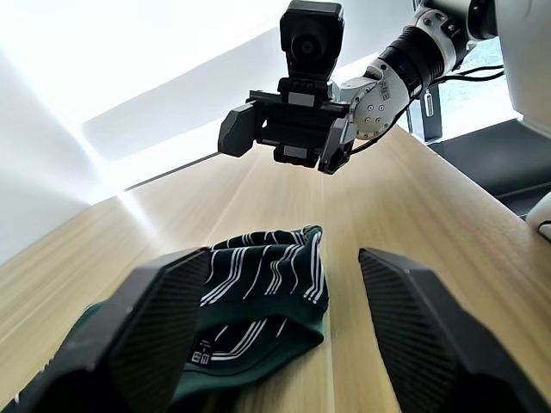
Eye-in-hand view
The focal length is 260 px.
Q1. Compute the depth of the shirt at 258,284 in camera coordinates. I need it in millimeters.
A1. 193 millimeters.

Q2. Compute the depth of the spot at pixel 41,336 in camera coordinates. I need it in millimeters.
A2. 288 millimeters.

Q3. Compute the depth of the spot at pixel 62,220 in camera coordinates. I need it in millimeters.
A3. 791 millimeters.

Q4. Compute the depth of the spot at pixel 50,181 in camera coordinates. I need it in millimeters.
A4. 783 millimeters.

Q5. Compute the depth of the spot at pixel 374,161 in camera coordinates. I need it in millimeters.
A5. 362 millimeters.

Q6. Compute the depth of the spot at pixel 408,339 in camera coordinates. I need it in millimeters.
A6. 64 millimeters.

